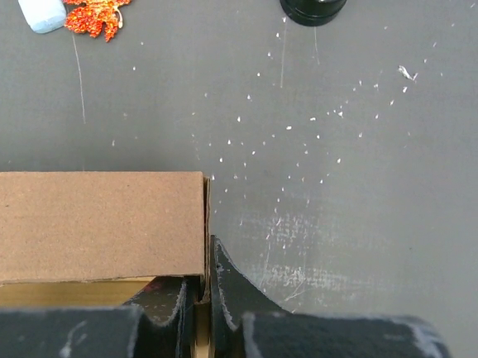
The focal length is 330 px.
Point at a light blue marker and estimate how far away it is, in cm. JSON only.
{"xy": [45, 16], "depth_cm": 18.8}
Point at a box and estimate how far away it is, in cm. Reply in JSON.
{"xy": [34, 231], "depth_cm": 10.1}
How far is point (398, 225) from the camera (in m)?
0.20
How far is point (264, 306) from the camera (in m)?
0.08
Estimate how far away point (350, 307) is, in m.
0.19
